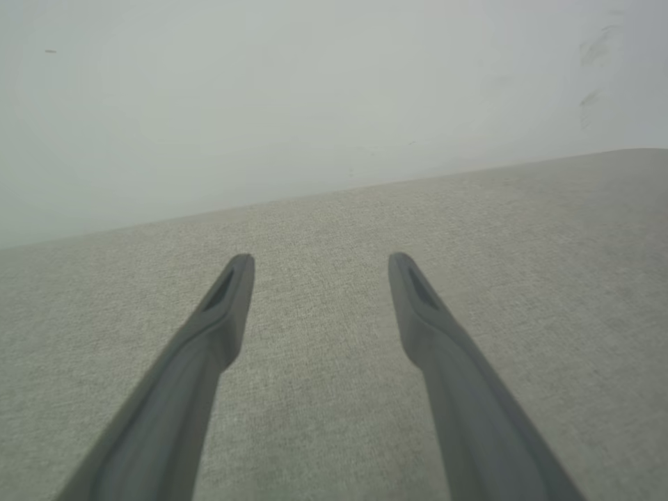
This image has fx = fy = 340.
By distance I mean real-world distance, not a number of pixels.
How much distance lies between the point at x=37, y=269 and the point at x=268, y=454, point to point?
27.6 centimeters
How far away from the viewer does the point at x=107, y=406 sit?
17.2 centimeters
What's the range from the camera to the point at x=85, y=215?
50.4 centimeters
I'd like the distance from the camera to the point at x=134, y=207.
51.6 centimeters
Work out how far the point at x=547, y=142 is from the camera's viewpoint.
65.0 centimeters
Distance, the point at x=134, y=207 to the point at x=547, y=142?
75.2 centimeters
